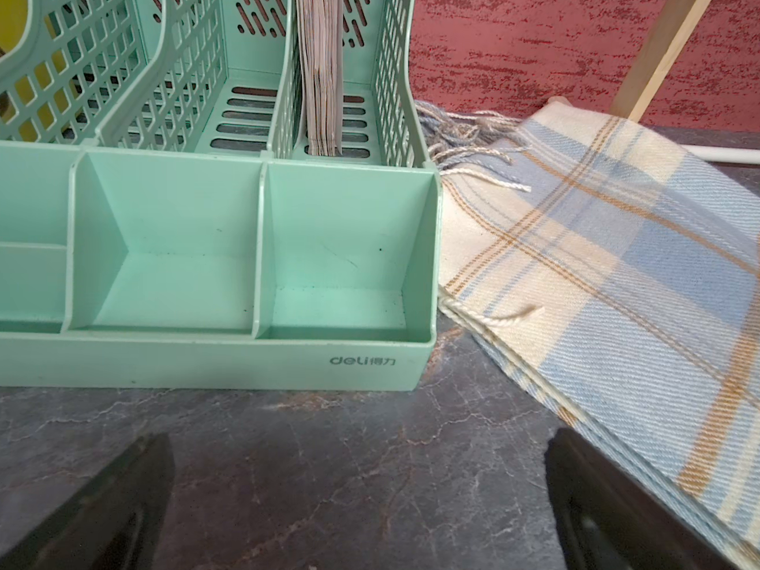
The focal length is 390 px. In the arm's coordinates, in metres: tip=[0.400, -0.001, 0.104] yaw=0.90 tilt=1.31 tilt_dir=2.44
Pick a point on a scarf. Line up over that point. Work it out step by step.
Scarf: at (676, 275)
Spot straight below the gripper: (333, 544)
Offset right in the picture ~ 0.230 m
Offset up in the picture ~ 0.141 m
Picture right, in the arm's axes = (cos(yaw), sin(yaw)) = (cos(0.90), sin(0.90)) = (0.622, 0.783)
Picture up, in the arm's axes = (-sin(yaw), cos(yaw)) = (-0.783, 0.622)
Move = offset right * picture right + offset up * picture up = 0.230 * (0.622, 0.783) + 0.141 * (-0.783, 0.622) = (0.033, 0.268) m
Goal = tip + move = (0.400, -0.001) + (0.033, 0.268) = (0.433, 0.267) m
Distance to move = sqrt(0.033**2 + 0.268**2) = 0.270 m
Lined up already (within 0.02 m)? 0.270 >= 0.02, so no
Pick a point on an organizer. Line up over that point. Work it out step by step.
Organizer: at (130, 359)
Spot straight below the gripper: (333, 544)
Offset right in the picture ~ -0.095 m
Offset up in the picture ~ 0.056 m
Picture right, in the arm's axes = (cos(yaw), sin(yaw)) = (cos(0.90), sin(0.90)) = (0.622, 0.783)
Picture up, in the arm's axes = (-sin(yaw), cos(yaw)) = (-0.783, 0.622)
Move = offset right * picture right + offset up * picture up = -0.095 * (0.622, 0.783) + 0.056 * (-0.783, 0.622) = (-0.103, -0.040) m
Goal = tip + move = (0.400, -0.001) + (-0.103, -0.040) = (0.297, -0.041) m
Distance to move = sqrt((-0.103)**2 + (-0.040)**2) = 0.110 m
Lined up already (within 0.02 m)? 0.110 >= 0.02, so no
